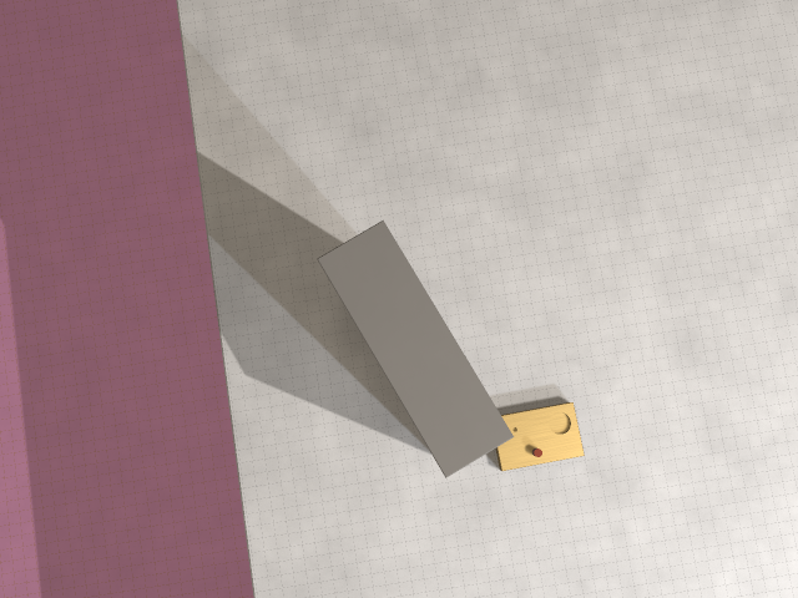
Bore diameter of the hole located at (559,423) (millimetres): 21
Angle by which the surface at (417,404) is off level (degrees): 0
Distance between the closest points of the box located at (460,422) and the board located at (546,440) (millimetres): 8
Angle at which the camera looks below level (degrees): 83
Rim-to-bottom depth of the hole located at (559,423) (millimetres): 4
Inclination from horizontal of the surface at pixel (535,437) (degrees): 0
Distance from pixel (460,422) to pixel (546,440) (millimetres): 241
